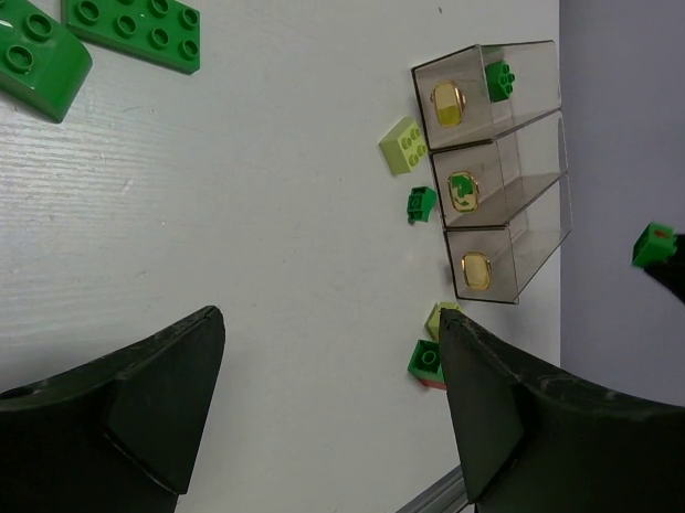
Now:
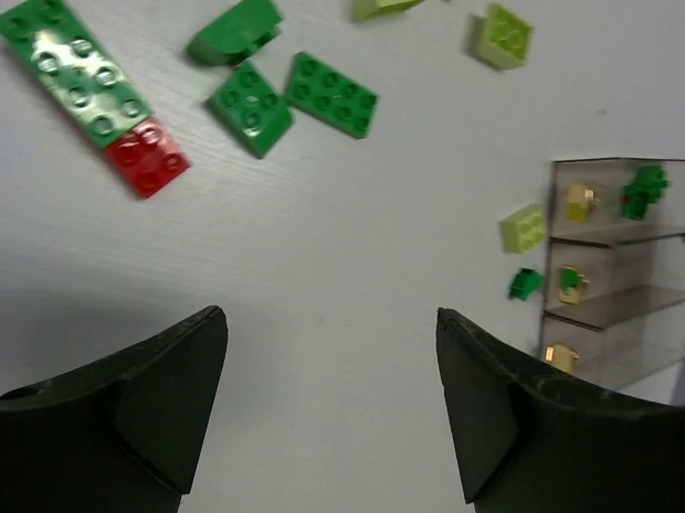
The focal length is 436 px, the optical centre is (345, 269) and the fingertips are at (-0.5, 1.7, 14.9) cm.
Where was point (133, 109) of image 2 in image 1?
out of view
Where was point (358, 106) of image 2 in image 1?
[176, 26]
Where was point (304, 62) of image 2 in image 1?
out of view
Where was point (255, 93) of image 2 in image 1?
[9, 16]
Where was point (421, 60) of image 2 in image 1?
out of view
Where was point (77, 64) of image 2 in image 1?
out of view
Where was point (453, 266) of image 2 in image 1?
[347, 204]
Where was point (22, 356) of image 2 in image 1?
out of view
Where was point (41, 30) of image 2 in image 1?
out of view
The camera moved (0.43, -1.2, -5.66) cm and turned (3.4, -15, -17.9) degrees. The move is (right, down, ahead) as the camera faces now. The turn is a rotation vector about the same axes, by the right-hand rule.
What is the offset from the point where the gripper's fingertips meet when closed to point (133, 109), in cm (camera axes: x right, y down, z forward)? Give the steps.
Match in image 1: out of view, so can't triangulate
Depth by eye ≈ 21.5 cm
Right of the camera ≈ -10.6 cm
Down from the camera ≈ -8.0 cm
Offset = (right, down, depth) - fingertips = (-10.6, -8.0, 21.5) - (-0.5, 1.7, 14.9) = (-10.1, -9.7, 6.6) cm
If I closed now, would that point be between the fingertips? no
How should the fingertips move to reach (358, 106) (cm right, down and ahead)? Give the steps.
Match in image 1: (176, 26)
Lens distortion: small
With the camera's turn undone = (176, 26) rotated by (-3.4, 15, 17.9) degrees = (371, 48)
Parallax in y = 48 - 106 = -58 px
Pixels from centre = 48 - 269 = -221 px
Depth = (focal length · move down - pixels from centre · move ahead) / parallax = (436 · (-1.2) - (-221) · (-5.66)) / (-58) = (-523.2 - 1250.86) / (-58) = -1774.06 / (-58) = 30.6 cm
Right of the camera = (x - centre x) · depth / focal length = (358 - 345) · 30.6 / 436 = 0.9 cm
Down from the camera = (y - centre y) · depth / focal length = (106 - 269) · 30.6 / 436 = -11.4 cm
Offset = (right, down, depth) - fingertips = (0.9, -11.4, 30.6) - (-0.5, 1.7, 14.9) = (1.4, -13.1, 15.7) cm
If I closed now, would that point be between the fingertips? no
